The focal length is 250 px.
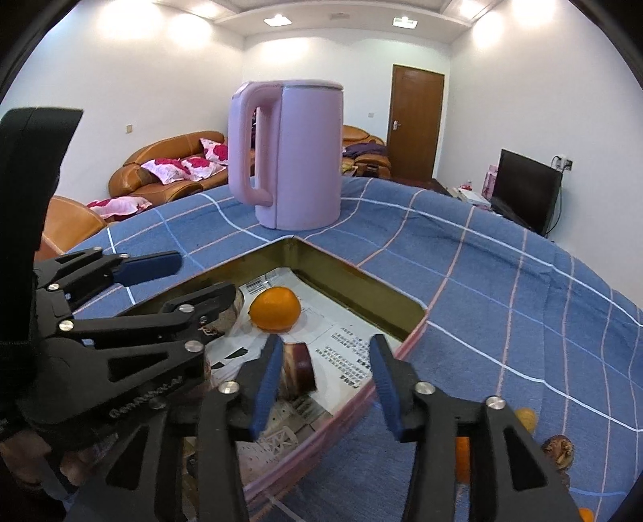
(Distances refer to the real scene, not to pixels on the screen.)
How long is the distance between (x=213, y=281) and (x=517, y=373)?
0.276 metres

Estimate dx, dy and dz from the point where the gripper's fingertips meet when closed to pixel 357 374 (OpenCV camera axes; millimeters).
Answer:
(23, 33, 36)

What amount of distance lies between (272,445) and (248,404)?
83 millimetres

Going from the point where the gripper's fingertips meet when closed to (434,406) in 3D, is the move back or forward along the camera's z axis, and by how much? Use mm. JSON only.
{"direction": "back", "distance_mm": 69}

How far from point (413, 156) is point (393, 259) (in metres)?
4.191

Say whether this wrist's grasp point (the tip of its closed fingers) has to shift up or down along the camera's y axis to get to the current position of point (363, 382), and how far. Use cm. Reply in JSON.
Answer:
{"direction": "down", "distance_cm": 3.8}

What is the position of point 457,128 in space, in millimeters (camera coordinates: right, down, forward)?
(1915, -2117, 2680)

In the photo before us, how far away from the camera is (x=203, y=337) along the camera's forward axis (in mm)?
180

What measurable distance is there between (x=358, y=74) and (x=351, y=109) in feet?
2.231

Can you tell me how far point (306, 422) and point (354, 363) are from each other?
0.057 m

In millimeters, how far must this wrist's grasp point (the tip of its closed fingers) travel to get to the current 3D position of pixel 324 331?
69

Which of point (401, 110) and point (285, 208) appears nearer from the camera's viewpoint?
point (285, 208)

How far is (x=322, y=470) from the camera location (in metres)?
0.109

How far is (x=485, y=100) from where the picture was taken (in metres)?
1.744

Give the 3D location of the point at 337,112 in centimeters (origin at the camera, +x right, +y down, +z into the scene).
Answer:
(1.8, -22.2, 28.0)

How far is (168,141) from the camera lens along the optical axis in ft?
6.493

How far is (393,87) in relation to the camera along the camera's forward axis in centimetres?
302.5

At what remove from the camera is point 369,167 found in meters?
2.888

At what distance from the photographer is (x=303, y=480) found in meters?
0.104

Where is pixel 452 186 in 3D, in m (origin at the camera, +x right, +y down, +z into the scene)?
(1.816, -1.267, 2.983)

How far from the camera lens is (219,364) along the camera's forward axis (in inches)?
6.42

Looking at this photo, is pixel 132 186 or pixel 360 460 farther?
pixel 132 186

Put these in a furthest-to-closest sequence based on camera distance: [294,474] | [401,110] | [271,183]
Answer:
[401,110], [271,183], [294,474]

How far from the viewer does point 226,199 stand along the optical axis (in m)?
0.384

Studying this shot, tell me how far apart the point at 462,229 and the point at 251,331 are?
29.0cm

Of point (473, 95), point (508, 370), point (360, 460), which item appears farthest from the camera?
point (473, 95)

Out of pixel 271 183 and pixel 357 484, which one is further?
pixel 271 183
